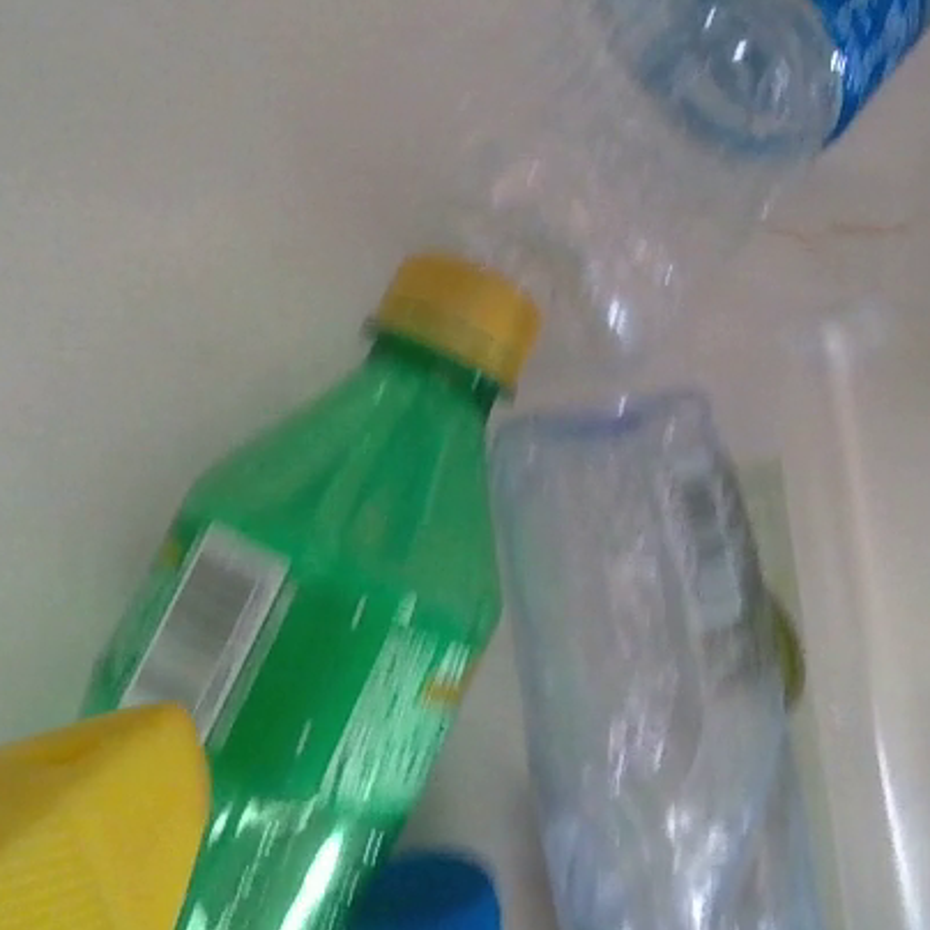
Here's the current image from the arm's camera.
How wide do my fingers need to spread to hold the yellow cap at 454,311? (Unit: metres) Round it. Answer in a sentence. I'd estimate 0.02 meters.
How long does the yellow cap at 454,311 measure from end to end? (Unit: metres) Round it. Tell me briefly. Around 0.03 meters long.
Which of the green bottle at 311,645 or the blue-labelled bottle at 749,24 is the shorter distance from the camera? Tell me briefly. the green bottle
